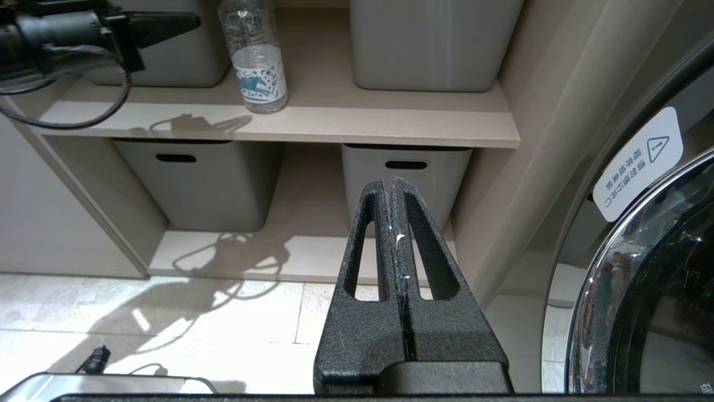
Question: Distance between the bottle at (254, 55) and the washing machine door at (642, 290) please
[millimeters] Tell me briefly.
Answer: Around 512 millimetres, point to point.

Question: Give me the range from the camera to the bottle at (254, 55). [millimeters] Answer in a sentence.
Answer: Its depth is about 495 millimetres.

Question: Quick check: how far is the spot at pixel (409, 73) from the spot at pixel (450, 38), in millimeters? Tell me briefly.
Answer: Around 82 millimetres.

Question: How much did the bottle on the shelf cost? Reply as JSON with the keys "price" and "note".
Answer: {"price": null, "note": "The photo doesn't show what the bottle cost, so I can't tell."}

Question: Calculate the distance from the spot at pixel (556, 16) to the spot at pixel (319, 181). [millimeters] Tell me briefly.
Answer: Around 713 millimetres.

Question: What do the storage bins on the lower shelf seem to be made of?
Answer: They seem to be made of grey plastic.

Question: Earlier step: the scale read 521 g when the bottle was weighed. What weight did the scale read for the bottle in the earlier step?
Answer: 521 g

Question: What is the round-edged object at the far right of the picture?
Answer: A washing machine or dryer door

